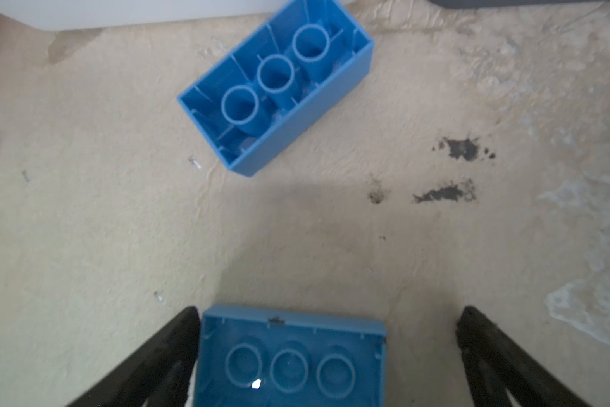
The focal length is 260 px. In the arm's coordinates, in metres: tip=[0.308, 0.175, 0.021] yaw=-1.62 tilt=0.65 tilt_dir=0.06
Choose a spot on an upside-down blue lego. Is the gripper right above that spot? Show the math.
Upside-down blue lego: at (289, 361)
Where the gripper would land: (326, 329)
Gap right in the picture: about -0.013 m
Gap up in the picture: about -0.010 m
Picture right, in the arm's axes = (cos(yaw), sin(yaw)) = (cos(-1.62), sin(-1.62)) = (-0.049, -0.999)
Picture up, in the arm's axes = (-sin(yaw), cos(yaw)) = (0.999, -0.049)
Move = gap right * picture right + gap up * picture up = -0.013 * (-0.049, -0.999) + (-0.010) * (0.999, -0.049) = (-0.009, 0.013) m
Target = tip + move = (0.308, 0.175) + (-0.009, 0.013) = (0.299, 0.188) m
Distance to move = sqrt((-0.009)^2 + 0.013^2) = 0.016 m
Lined up (within 0.02 m)? 0.016 < 0.02, so yes
